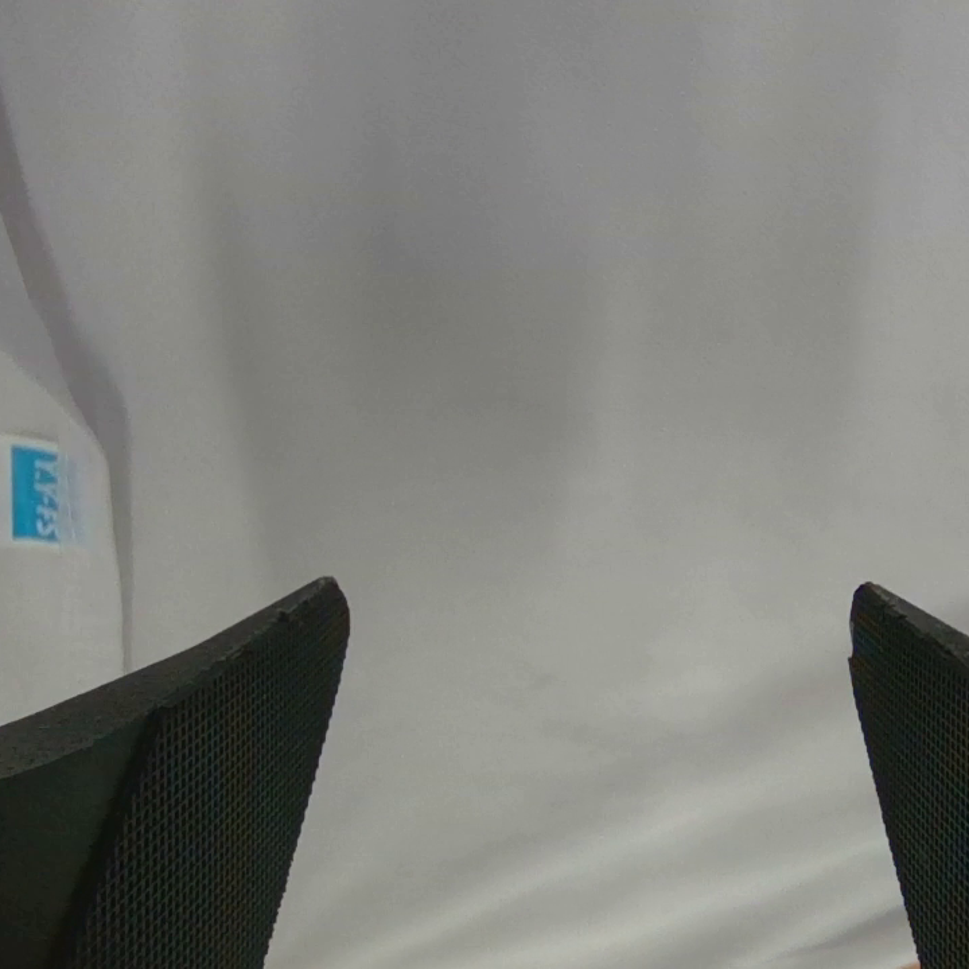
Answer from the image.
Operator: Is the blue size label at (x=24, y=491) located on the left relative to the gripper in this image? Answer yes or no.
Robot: yes
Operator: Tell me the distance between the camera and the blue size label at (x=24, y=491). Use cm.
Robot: 18.5 cm
